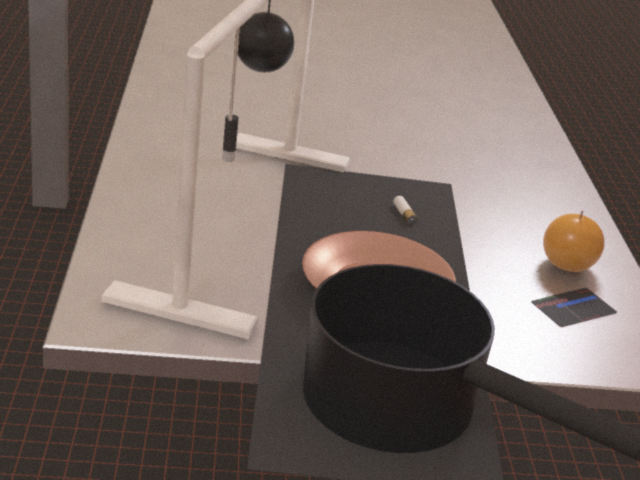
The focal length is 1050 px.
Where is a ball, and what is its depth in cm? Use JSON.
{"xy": [265, 42], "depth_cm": 113.9}
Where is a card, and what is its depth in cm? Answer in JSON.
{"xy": [573, 307], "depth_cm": 119.0}
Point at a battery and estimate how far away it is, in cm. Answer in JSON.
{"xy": [405, 210], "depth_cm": 131.4}
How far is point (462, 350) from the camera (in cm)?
103.3
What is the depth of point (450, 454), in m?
0.95
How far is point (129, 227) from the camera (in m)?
1.23
